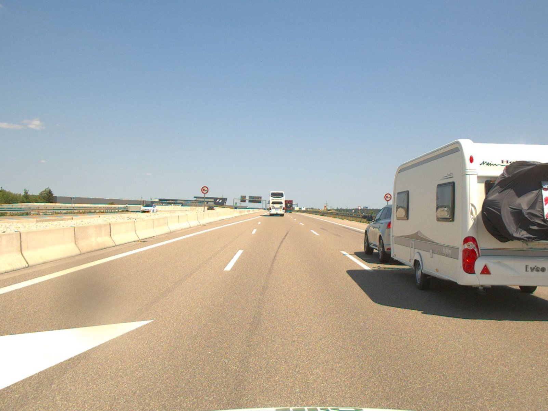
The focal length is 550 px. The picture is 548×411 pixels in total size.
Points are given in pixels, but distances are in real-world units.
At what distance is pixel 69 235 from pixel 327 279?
842 centimetres

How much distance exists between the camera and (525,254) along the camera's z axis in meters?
6.88

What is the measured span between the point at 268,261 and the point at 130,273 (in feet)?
14.4

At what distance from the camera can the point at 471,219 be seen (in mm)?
7043

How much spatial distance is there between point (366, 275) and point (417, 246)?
6.31 feet

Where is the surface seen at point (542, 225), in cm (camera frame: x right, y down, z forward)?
(313, 22, 636)

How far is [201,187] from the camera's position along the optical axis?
55324 mm

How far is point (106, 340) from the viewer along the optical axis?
632 cm

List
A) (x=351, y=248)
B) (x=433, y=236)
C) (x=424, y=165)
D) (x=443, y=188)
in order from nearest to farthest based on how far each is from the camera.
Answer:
(x=443, y=188), (x=433, y=236), (x=424, y=165), (x=351, y=248)

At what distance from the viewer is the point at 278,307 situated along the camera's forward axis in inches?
331

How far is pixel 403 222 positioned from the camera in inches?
473

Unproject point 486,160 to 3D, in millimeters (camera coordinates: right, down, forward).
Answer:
(2826, -569, 7289)

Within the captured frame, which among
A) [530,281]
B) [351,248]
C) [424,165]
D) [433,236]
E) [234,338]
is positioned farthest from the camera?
[351,248]

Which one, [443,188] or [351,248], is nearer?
[443,188]

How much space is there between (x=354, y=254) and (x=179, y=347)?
502 inches

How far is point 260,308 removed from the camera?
8318 millimetres

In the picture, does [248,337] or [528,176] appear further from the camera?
[528,176]

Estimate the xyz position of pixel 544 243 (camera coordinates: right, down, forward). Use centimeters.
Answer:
(324, 43, 653)

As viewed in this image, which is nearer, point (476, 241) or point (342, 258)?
point (476, 241)

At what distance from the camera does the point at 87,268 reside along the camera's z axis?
43.0 feet

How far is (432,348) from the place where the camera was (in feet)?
20.0

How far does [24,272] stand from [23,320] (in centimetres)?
549

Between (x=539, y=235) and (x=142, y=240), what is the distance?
63.2 ft
